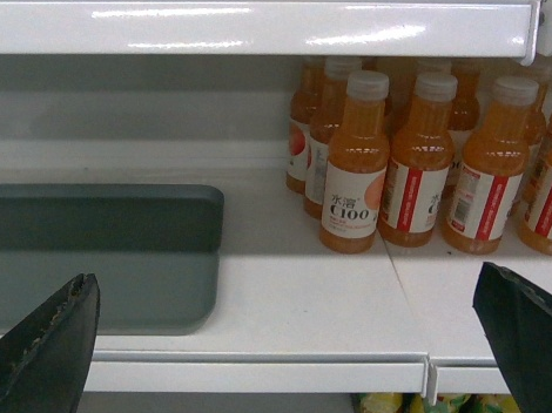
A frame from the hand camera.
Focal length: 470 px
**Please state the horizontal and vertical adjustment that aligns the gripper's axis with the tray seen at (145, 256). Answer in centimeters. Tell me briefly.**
Move the gripper 12.4 centimeters left and 26.3 centimeters down.

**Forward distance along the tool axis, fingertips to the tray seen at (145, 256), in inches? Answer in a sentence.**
Projected onto the approach axis, the distance from the fingertips to the tray seen at (145, 256) comes to 12.8 inches.

